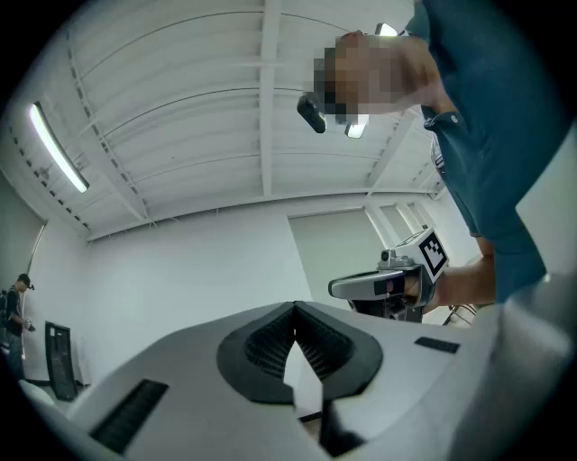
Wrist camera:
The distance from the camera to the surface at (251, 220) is 1.76 m.
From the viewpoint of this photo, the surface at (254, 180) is 1.75 m away.
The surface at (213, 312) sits 1.15 m from the camera.
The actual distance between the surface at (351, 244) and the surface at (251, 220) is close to 1.47 m.
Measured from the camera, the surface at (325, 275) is 1.63 m away.
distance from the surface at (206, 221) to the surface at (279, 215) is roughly 1.01 m
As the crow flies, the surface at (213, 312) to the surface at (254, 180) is 1.66 m.
